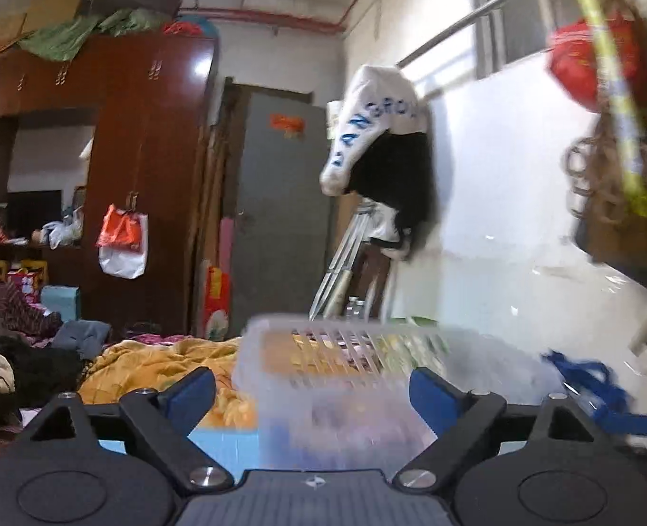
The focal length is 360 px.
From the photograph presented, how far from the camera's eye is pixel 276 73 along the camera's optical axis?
9.097 feet

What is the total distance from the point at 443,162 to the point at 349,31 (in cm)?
211.9

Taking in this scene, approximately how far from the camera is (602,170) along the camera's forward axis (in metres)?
0.471

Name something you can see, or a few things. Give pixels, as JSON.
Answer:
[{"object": "clear slotted basket", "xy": [350, 373]}]

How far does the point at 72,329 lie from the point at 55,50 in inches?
88.57

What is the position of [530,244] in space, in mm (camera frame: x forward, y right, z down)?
(903, 599, -64)

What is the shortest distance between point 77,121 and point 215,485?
3099 mm

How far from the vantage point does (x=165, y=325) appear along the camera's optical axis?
89.12 inches

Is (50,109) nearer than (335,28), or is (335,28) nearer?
(50,109)

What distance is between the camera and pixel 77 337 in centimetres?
110.9

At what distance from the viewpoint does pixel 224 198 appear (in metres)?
2.699

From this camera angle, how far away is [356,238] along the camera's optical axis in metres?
1.961

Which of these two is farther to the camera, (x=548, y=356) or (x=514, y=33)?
(x=514, y=33)

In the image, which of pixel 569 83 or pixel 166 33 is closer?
pixel 569 83

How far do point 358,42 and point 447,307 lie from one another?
7.547ft

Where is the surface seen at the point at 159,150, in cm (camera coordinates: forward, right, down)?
(214.5, -110.4, -78.0)

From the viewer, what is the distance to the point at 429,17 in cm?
143.2

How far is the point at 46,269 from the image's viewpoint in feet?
6.448
